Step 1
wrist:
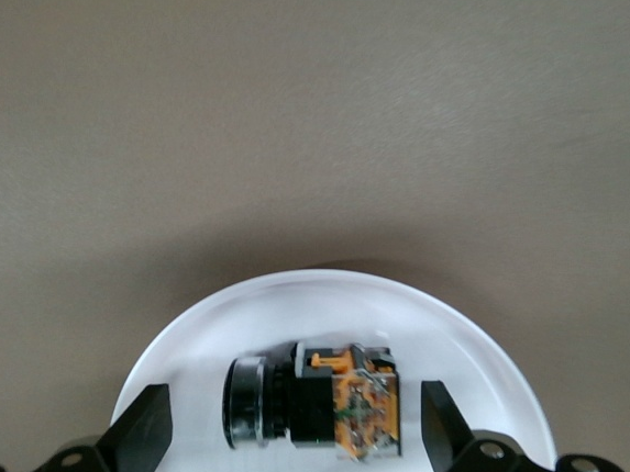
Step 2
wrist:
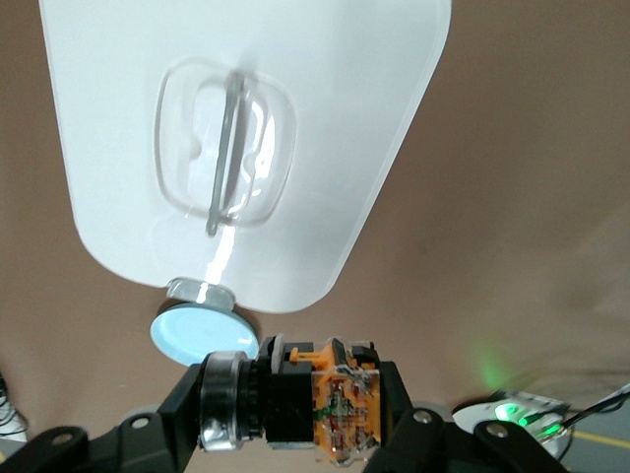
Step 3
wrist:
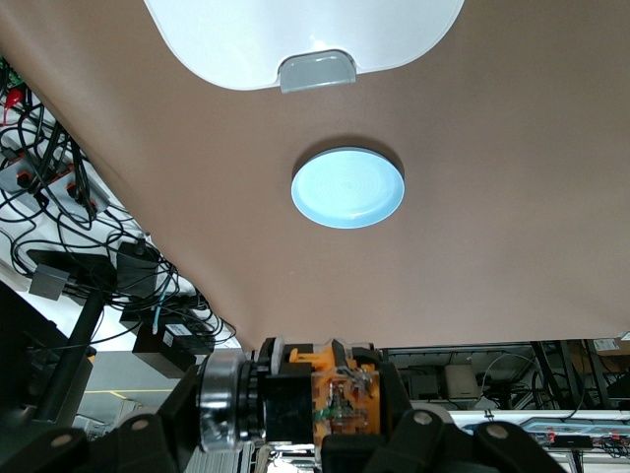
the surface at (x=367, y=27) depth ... 29.4 centimetres.
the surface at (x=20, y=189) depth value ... 65.5 centimetres.
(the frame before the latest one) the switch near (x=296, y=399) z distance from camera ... 13.0 centimetres.
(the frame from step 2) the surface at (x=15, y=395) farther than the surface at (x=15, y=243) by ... 32.2 centimetres.
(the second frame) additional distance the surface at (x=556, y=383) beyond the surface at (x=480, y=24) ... 36.5 centimetres.
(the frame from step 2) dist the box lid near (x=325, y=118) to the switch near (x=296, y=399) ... 19.2 centimetres.
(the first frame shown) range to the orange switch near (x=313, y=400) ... 15.8 centimetres.
